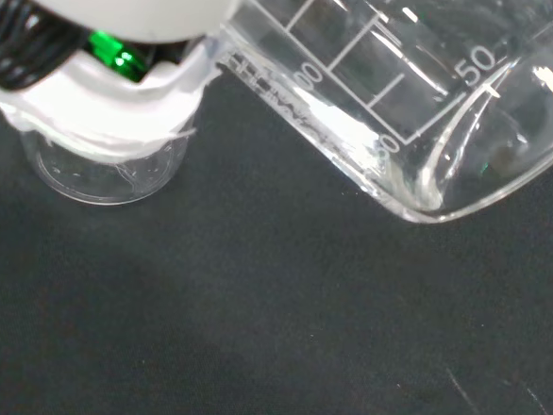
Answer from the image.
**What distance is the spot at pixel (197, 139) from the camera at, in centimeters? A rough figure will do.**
25 cm

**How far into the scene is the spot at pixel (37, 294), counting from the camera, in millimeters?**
208 mm

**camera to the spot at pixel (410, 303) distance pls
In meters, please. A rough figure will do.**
0.25 m

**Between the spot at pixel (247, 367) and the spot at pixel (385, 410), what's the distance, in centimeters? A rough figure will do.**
6 cm

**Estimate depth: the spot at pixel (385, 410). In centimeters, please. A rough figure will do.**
23 cm

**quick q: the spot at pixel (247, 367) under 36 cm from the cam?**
yes

